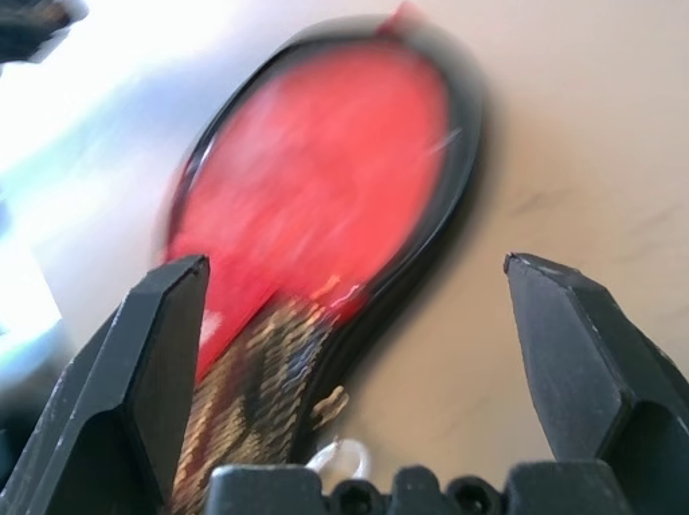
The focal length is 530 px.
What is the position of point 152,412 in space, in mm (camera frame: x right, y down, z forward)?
(-30, 24, 81)

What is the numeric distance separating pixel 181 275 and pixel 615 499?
7.9 centimetres

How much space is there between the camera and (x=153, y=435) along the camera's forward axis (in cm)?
8.2

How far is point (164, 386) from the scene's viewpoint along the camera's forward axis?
0.289 ft

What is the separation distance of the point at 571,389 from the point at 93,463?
0.077m

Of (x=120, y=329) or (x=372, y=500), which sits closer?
(x=372, y=500)

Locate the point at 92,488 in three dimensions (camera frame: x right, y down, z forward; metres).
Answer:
(-0.034, 0.031, 0.069)

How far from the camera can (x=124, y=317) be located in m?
0.088

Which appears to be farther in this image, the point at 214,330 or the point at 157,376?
the point at 214,330

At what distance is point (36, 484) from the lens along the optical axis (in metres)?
0.062

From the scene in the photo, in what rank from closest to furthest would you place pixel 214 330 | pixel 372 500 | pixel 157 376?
pixel 372 500, pixel 157 376, pixel 214 330

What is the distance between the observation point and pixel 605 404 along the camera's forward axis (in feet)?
0.270

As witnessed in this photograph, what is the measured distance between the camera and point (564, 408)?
0.096 m

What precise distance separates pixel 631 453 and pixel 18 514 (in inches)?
3.26

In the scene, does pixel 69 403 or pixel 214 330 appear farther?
pixel 214 330

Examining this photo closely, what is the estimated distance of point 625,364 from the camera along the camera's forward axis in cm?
8.2

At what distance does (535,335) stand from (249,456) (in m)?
0.137

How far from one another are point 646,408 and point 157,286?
82 millimetres

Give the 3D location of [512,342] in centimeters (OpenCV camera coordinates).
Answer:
(6.0, 3.1, 19.5)

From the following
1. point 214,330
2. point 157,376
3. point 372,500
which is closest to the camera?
point 372,500

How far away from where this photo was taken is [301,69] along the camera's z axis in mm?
298

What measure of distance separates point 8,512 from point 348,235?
18.4 cm

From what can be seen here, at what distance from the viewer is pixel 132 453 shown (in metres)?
0.078
